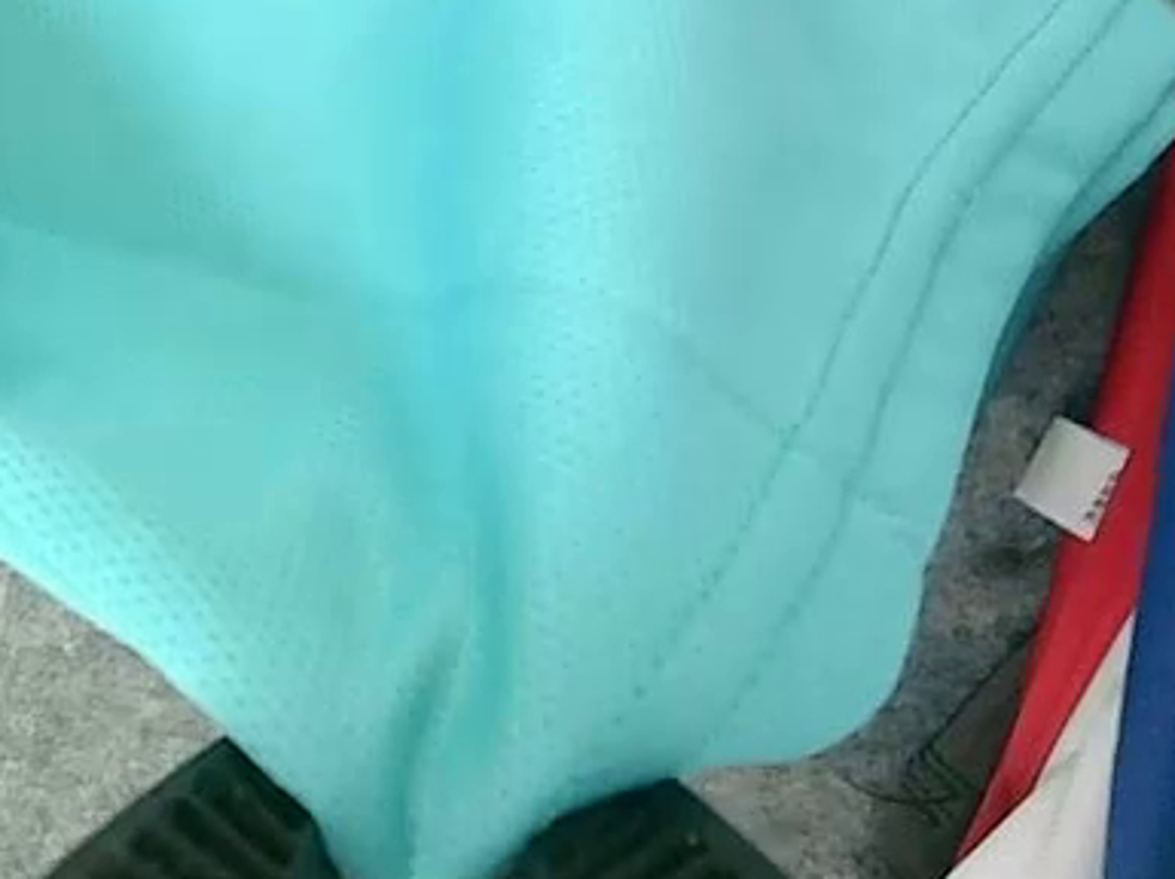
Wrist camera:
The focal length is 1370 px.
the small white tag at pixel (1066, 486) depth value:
21 centimetres
